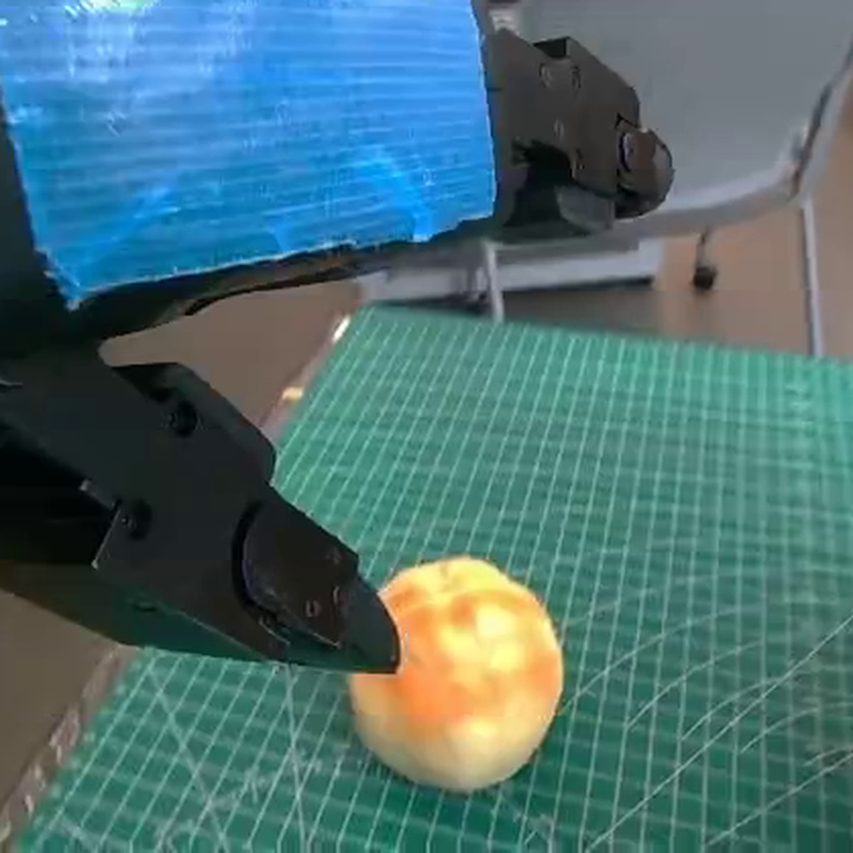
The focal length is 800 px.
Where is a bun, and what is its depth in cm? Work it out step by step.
Position in the image: (459, 672)
Edges: (421, 782), (497, 569)
Size in pixels = sqrt((497 - 421)^2 + (782 - 569)^2) = 226 px
Real size: about 7.5 cm
Distance from the camera = focal length * real size / size in pixels = 800 * 7.5 / 226 = 26.5 cm
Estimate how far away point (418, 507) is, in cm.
37.2
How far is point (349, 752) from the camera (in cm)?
28.5
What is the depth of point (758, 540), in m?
0.35
